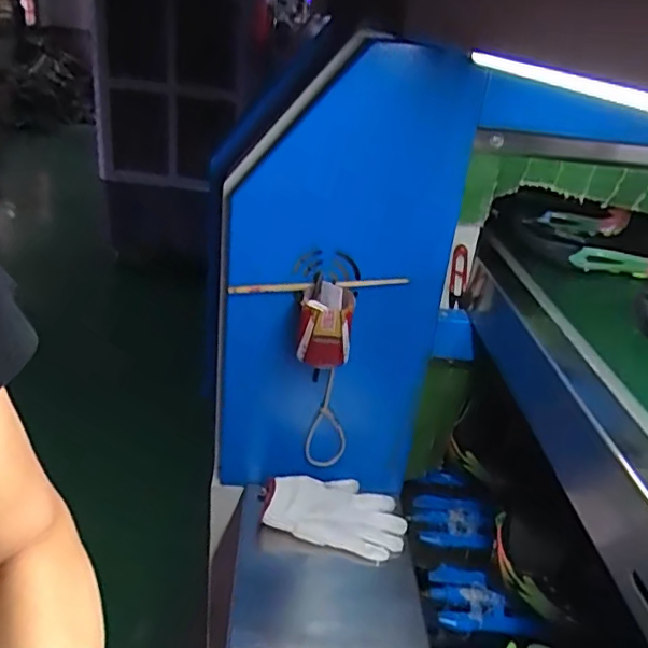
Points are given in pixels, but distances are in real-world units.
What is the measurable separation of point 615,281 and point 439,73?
35.1cm

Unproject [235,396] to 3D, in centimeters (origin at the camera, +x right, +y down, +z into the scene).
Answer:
(-13.0, 10.6, 90.3)

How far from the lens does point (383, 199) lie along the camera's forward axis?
0.955 m

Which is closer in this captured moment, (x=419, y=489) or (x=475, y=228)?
(x=475, y=228)

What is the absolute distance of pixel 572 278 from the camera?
79.3 centimetres

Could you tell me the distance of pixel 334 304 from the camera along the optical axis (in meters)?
0.762

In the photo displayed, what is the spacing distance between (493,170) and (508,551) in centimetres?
48.4

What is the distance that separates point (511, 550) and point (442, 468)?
24.0cm

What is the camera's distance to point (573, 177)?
77.8 cm

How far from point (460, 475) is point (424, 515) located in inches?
4.12

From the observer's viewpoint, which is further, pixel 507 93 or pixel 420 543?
pixel 420 543

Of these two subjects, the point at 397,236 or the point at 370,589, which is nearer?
the point at 370,589

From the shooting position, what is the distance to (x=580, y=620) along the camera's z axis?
28.95 inches

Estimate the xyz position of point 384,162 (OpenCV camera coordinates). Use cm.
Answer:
(8.8, -23.6, 89.8)

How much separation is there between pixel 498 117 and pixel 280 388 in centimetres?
45.4

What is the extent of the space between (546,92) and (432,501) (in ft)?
2.034

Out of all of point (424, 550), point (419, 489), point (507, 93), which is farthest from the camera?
point (419, 489)

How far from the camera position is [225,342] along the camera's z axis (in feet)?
2.826

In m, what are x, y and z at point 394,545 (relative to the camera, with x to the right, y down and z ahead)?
(0.096, 0.301, 0.841)

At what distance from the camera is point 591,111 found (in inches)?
25.49

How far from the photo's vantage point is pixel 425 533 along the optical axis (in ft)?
3.024

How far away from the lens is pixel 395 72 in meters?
0.746

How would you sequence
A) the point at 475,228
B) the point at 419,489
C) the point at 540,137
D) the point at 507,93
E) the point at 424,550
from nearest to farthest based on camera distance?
the point at 507,93, the point at 540,137, the point at 475,228, the point at 424,550, the point at 419,489
